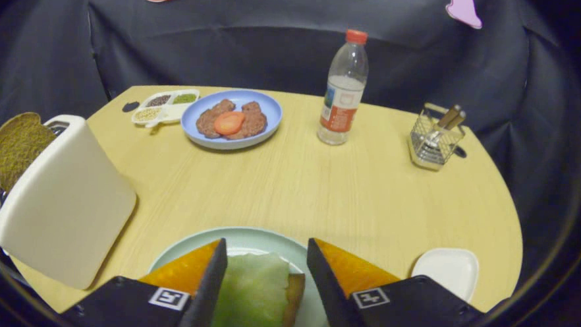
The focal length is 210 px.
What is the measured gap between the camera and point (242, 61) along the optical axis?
23.08 inches

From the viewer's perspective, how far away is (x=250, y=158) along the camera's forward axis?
35.2 centimetres

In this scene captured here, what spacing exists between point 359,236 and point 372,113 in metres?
0.376

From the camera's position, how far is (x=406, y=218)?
0.278 meters

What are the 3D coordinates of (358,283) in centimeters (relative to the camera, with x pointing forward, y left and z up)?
(8.5, -3.5, -6.8)

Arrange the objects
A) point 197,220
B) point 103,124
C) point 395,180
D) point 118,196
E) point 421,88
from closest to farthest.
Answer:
point 118,196, point 197,220, point 395,180, point 103,124, point 421,88

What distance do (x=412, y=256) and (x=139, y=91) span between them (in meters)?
0.837

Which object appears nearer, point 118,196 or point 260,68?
point 118,196

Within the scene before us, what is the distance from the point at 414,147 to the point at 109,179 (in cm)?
49.8

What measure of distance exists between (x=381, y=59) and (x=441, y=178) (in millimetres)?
445

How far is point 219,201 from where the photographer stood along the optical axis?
278 millimetres

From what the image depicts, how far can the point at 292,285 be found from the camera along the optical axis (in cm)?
17.0

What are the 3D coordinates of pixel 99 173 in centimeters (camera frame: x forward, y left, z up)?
(15.7, 20.4, -1.7)

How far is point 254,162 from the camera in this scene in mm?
346

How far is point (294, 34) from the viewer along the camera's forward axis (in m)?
0.515

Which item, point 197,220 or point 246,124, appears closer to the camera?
point 197,220

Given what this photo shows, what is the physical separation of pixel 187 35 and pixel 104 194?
63.6 cm

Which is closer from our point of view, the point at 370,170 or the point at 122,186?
the point at 122,186

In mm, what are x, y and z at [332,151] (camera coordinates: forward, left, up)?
(385, -78, 24)

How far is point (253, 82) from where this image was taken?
641 millimetres

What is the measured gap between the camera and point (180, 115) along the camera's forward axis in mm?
403

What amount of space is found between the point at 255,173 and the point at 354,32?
0.294 m

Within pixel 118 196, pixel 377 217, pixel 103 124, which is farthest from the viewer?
pixel 103 124
